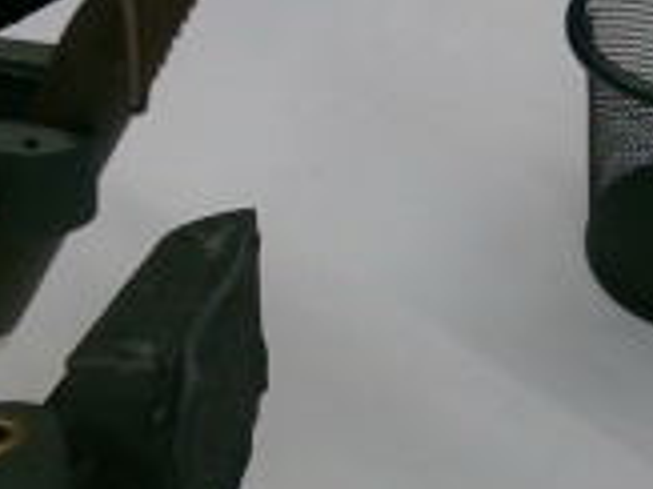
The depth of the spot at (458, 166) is 35cm.
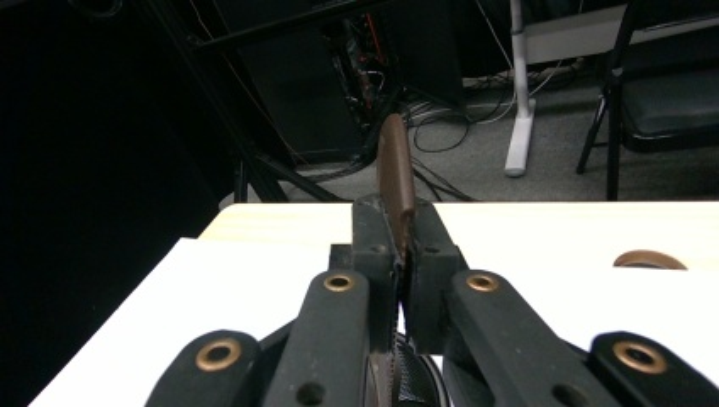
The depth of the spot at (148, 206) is 127cm.
